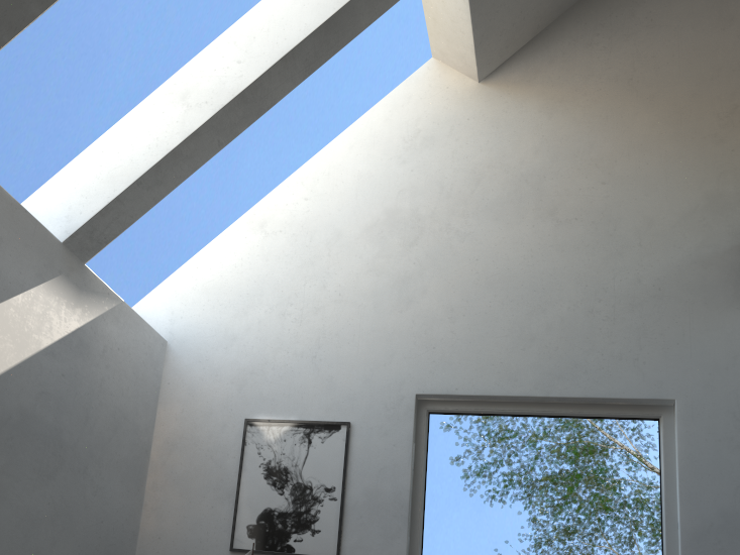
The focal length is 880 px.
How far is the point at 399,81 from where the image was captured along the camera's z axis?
39.9 ft

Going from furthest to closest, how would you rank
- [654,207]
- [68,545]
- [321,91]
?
[321,91] > [654,207] > [68,545]

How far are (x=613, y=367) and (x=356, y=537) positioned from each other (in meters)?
1.22

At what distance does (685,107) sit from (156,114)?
224cm

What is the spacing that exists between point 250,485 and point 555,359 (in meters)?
1.36

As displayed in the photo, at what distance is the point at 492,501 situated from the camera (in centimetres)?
357

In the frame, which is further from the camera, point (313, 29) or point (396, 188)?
point (396, 188)

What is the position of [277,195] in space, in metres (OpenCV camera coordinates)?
(-0.44, -0.39, 4.28)

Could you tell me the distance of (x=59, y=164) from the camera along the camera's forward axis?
37.3 ft

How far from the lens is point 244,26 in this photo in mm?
3424

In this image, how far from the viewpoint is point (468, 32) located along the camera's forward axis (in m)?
4.05

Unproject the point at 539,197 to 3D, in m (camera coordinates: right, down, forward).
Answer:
(0.72, -0.33, 4.02)

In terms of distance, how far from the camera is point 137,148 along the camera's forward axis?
3.28m

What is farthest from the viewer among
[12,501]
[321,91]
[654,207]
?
[321,91]

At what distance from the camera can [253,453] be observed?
373 cm

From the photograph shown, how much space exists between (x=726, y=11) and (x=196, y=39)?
8.23 meters

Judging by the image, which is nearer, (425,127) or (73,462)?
(73,462)

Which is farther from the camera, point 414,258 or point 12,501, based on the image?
point 414,258

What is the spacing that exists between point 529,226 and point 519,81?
74 centimetres

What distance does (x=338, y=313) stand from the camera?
3955 mm

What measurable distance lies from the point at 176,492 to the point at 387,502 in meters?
0.93

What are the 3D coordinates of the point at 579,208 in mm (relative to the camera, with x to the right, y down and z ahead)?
(878, -279, 3960)

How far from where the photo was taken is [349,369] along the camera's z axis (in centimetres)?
383
